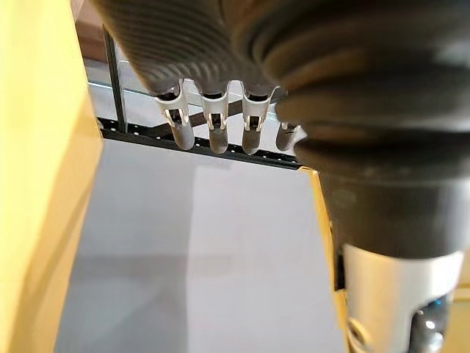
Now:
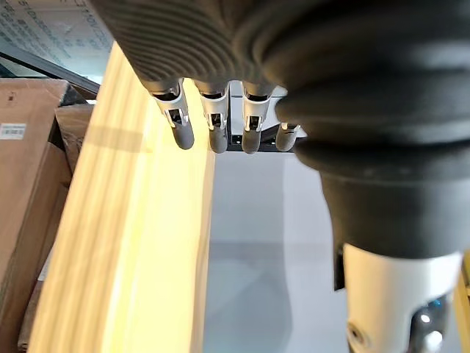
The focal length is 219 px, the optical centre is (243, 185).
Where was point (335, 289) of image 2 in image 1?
on the gripper
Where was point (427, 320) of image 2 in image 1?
moved
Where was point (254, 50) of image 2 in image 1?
on the gripper
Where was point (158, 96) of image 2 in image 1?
on the gripper
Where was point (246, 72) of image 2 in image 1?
on the gripper
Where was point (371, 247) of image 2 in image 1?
on the gripper
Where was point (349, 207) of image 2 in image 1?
on the gripper
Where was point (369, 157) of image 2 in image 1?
on the gripper
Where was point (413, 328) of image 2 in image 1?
on the gripper
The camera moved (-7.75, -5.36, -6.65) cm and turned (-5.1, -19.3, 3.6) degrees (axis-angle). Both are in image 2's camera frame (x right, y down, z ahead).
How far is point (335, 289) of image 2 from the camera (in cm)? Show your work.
Same point in image 1: it moves with the camera, so can't triangulate
Estimated depth ≈ 8.5 cm
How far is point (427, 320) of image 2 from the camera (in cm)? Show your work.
Same point in image 1: it moved, so can't triangulate
Estimated depth ≈ 6.5 cm
